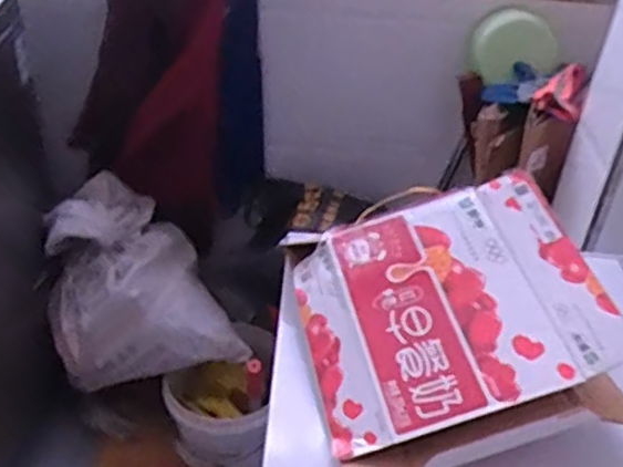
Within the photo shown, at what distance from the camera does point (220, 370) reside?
1.49 meters

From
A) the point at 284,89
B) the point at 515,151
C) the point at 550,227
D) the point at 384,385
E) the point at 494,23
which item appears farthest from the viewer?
the point at 284,89

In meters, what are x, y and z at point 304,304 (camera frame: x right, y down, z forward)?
(-0.007, 0.080, 0.800)

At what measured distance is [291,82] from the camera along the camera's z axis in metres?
1.56

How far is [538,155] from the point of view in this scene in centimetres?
116.7

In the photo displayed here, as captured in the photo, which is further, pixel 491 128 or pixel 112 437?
pixel 112 437

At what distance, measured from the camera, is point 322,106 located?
160.2 centimetres

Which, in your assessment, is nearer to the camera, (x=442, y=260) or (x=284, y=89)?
(x=442, y=260)

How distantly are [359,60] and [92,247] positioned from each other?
699 mm

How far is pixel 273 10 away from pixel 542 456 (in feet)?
3.58

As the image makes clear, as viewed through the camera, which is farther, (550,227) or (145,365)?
(145,365)

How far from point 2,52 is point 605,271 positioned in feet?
3.75

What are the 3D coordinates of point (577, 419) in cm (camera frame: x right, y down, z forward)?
(23.5, 16.5, 62.8)

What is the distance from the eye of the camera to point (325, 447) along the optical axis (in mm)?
671

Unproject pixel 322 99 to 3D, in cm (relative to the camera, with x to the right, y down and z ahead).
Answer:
(2.5, -29.9, 159.4)

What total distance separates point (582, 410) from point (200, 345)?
0.94 metres

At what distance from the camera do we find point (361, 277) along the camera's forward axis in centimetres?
78.2

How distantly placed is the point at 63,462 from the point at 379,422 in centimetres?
133.5

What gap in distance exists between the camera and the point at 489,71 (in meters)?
1.35

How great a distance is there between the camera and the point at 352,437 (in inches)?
26.19

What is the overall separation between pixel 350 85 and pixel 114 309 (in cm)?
69.0

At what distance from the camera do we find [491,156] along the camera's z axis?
1209mm

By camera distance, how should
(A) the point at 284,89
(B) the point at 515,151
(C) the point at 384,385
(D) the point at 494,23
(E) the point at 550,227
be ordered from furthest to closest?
(A) the point at 284,89 > (D) the point at 494,23 > (B) the point at 515,151 > (E) the point at 550,227 > (C) the point at 384,385
